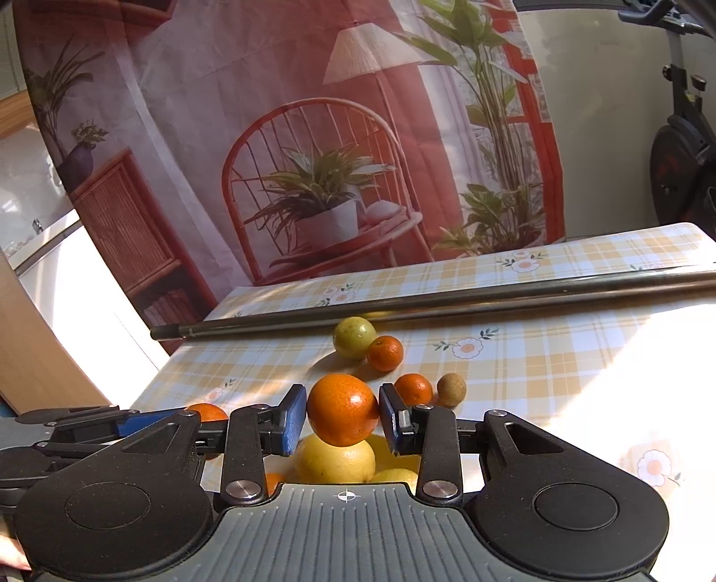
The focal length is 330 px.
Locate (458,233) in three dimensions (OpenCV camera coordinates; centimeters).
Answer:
(30.1, -20.6, 82.3)

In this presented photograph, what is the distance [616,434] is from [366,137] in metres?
0.693

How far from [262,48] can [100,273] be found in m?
1.045

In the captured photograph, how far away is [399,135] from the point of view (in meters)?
0.670

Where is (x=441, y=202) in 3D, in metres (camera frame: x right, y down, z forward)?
(0.244, -0.274, 0.773)

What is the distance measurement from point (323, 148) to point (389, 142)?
14.9cm

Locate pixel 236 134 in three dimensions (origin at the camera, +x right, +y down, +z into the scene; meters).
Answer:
(-0.219, -0.369, 0.596)

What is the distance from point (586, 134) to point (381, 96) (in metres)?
0.909

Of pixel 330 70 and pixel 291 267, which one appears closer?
pixel 330 70

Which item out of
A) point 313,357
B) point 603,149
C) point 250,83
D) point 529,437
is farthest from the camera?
point 603,149

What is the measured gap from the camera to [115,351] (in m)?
1.108

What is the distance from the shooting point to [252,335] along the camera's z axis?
1.674 ft

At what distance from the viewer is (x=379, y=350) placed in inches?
12.98

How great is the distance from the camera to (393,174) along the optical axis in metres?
0.713

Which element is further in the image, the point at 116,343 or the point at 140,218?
the point at 116,343

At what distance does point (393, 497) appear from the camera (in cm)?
5.3

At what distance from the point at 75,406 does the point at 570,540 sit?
1.339m

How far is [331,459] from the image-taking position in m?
0.212

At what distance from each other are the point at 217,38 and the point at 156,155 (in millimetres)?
286

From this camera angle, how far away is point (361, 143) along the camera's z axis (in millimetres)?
662

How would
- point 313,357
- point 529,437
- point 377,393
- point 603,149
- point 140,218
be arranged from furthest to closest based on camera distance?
point 603,149, point 140,218, point 313,357, point 377,393, point 529,437

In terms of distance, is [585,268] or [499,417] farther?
[585,268]

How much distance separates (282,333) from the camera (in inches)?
18.98
